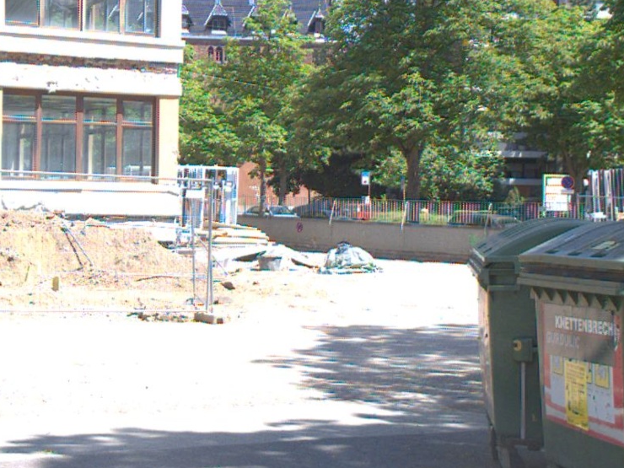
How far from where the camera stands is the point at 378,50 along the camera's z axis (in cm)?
5100

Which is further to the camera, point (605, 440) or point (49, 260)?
point (49, 260)

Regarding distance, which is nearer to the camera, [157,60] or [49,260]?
[49,260]

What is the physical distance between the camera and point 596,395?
22.1ft

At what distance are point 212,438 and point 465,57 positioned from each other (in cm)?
4555

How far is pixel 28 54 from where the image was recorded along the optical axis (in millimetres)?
38692

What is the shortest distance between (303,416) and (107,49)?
3124 centimetres

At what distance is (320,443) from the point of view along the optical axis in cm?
866

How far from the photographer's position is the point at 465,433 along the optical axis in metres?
9.39

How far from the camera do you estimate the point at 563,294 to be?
704cm

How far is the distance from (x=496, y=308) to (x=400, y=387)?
4.08 meters

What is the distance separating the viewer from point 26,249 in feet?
89.8

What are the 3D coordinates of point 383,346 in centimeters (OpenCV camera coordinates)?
(81, 124, 1607)

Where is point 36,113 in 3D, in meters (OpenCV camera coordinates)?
(-7.98, -3.33, 38.95)

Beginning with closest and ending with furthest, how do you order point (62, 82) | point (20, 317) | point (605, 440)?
point (605, 440) → point (20, 317) → point (62, 82)

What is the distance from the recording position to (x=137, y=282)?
2593 cm

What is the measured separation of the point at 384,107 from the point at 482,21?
6190 millimetres

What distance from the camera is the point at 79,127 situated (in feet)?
131

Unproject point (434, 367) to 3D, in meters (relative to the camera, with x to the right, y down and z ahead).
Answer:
(1.21, 1.27, 13.95)

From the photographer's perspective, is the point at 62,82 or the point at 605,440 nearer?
the point at 605,440

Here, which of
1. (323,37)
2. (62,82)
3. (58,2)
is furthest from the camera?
(323,37)

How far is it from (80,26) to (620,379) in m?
34.7

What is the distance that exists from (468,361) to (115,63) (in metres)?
27.4
